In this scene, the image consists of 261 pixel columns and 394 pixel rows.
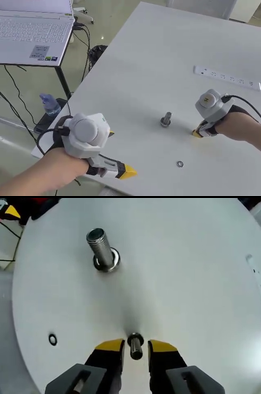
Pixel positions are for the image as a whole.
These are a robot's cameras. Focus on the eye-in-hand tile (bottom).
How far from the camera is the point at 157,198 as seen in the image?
188 mm

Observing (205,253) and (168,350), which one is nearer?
(168,350)

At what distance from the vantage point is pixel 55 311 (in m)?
0.144

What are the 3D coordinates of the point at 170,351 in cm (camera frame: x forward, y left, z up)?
(8.1, -3.2, -4.6)

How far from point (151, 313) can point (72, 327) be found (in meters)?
0.110

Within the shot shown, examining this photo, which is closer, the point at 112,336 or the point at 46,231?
the point at 112,336

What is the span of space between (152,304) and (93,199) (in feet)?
0.921

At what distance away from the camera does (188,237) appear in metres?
0.163

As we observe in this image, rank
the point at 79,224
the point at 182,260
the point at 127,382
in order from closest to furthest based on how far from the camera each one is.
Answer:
the point at 127,382 < the point at 182,260 < the point at 79,224

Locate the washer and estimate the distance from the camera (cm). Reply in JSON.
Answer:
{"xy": [52, 338], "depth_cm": 13.6}

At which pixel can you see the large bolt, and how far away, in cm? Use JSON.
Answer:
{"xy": [102, 249], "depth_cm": 10.2}

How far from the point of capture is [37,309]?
0.145 metres

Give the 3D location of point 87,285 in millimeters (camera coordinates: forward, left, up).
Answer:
(150, 60, 15)

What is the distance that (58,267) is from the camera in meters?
0.157

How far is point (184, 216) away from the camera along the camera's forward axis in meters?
0.174

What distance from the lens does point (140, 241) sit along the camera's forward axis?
0.528 ft

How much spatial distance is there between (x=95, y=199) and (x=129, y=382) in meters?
0.371

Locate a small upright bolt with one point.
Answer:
(135, 345)

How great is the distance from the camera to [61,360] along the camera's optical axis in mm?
129

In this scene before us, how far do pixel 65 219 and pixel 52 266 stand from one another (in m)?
0.125
